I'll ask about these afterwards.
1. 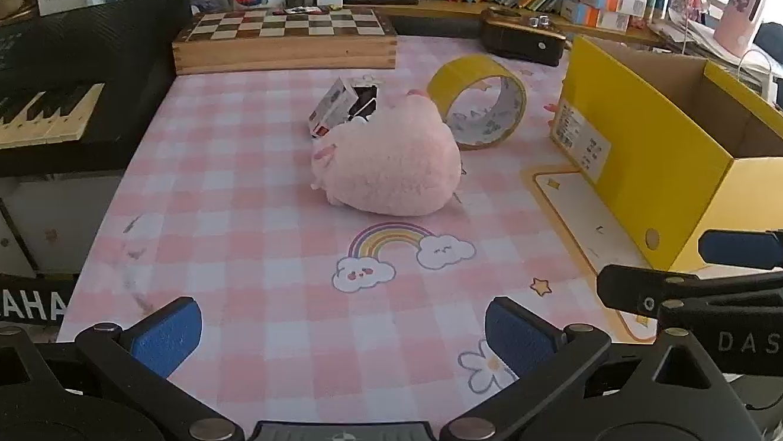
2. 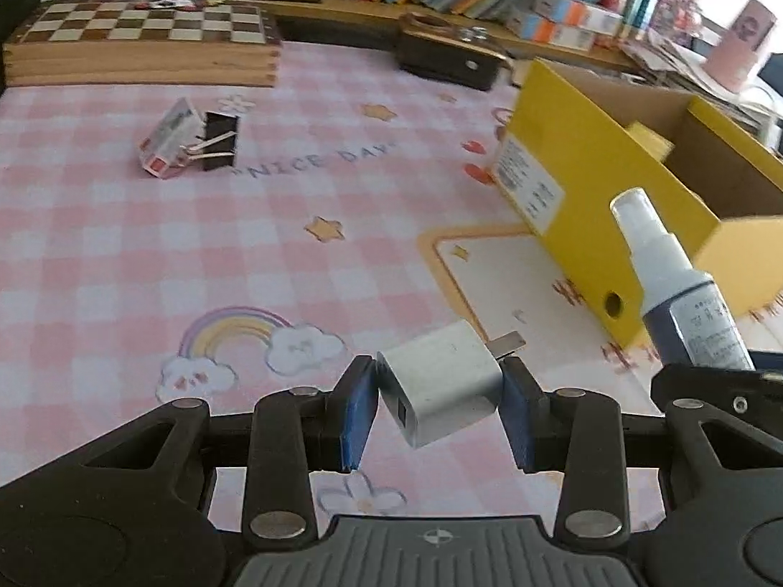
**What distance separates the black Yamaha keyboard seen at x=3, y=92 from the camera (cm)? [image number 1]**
47.7 centimeters

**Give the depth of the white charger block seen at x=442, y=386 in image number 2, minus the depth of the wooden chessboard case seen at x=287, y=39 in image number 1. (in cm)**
-39.2 centimeters

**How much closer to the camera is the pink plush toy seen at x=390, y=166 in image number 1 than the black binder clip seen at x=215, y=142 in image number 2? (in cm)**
6.7 centimeters

